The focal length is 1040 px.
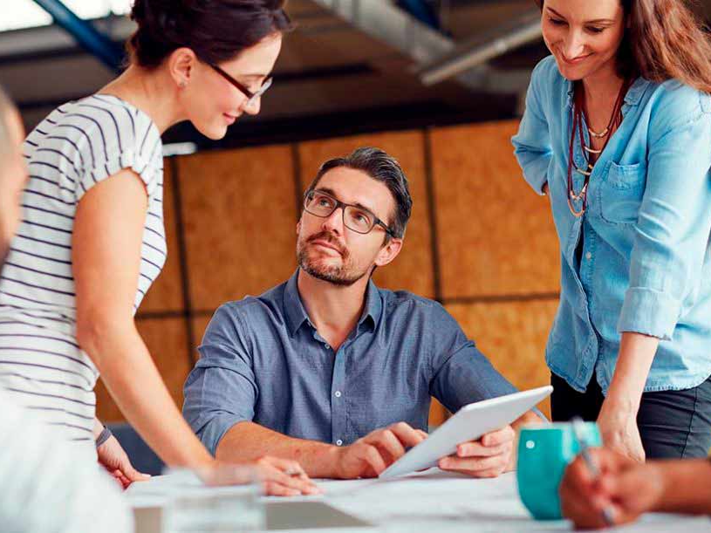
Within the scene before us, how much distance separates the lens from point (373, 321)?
233 centimetres

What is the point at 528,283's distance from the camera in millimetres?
6036

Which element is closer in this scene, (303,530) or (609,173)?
(303,530)

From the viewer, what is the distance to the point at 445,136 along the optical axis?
6153 mm

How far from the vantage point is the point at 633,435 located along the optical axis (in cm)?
174

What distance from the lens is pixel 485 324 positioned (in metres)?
6.14

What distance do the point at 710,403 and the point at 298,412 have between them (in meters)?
0.84

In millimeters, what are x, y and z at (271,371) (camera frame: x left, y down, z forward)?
(181, 227, 2257)

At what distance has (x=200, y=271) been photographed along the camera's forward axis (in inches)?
267

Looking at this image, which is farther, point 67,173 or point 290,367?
point 290,367

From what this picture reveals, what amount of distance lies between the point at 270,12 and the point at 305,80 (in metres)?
9.32

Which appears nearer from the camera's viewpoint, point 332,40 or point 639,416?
point 639,416

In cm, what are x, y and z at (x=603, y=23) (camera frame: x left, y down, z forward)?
(-46, -45, 192)

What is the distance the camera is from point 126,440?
9.41 ft

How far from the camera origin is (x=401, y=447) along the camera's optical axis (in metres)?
1.77

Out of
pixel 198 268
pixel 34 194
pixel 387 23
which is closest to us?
pixel 34 194

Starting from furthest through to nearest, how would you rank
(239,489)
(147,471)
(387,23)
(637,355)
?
(387,23) → (147,471) → (637,355) → (239,489)

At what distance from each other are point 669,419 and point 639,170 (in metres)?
0.48

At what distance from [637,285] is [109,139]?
37.1 inches

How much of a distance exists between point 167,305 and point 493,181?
230cm

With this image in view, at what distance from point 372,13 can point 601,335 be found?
6094 mm

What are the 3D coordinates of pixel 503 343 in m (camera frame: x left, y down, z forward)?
(-0.87, 0.45, 6.10)

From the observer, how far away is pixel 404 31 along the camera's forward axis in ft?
27.4
